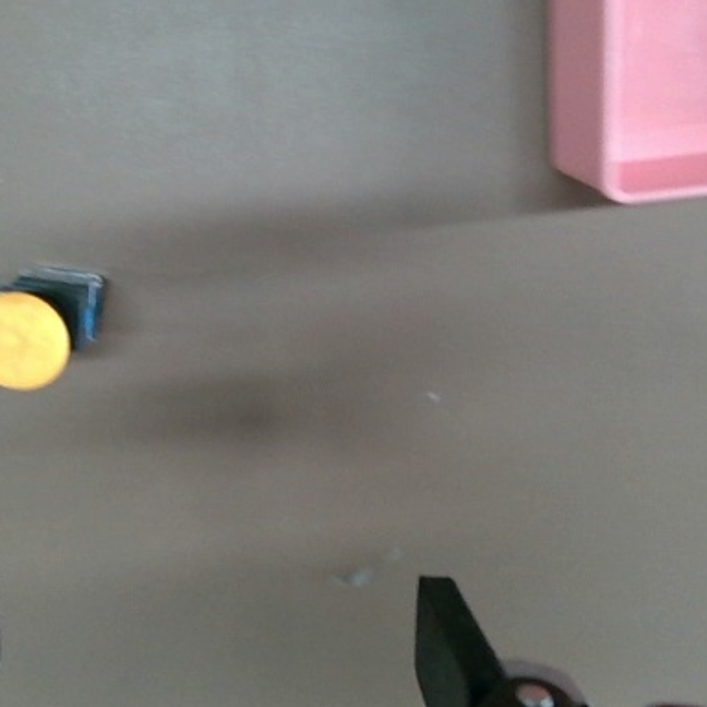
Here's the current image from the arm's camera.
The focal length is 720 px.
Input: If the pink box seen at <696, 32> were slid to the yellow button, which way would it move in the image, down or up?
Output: down
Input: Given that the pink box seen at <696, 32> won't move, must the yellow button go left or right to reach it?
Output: right
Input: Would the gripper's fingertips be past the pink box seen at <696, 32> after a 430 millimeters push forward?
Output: Yes.
